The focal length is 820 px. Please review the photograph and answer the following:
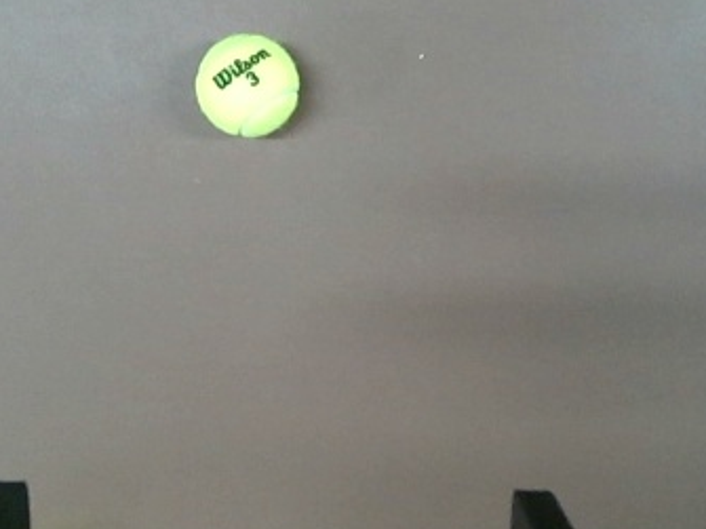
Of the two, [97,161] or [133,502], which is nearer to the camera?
[97,161]

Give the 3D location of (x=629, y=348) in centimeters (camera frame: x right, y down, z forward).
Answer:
(20.7, 6.3, 62.4)

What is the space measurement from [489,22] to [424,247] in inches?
6.60

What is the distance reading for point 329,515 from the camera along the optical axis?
2.114 feet

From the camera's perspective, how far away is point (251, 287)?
60.7 centimetres

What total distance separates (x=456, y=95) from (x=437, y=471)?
28.5cm

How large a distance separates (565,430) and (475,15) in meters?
0.318

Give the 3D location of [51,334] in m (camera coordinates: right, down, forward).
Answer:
(-0.227, 0.052, 0.609)

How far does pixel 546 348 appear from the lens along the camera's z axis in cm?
62.3

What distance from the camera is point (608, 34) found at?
577mm

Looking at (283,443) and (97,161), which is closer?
(97,161)

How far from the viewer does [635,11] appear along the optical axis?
1.886ft

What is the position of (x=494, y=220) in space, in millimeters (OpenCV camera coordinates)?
(103, -33, 602)

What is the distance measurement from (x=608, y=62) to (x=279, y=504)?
41.2cm

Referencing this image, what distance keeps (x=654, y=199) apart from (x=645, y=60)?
100 millimetres

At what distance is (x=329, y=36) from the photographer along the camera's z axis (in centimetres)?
57.2

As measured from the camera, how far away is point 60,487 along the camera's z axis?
0.634 meters

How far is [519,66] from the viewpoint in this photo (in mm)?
580

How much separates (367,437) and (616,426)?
19.0 cm

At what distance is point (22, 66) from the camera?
0.569 m

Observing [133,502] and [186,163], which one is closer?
[186,163]
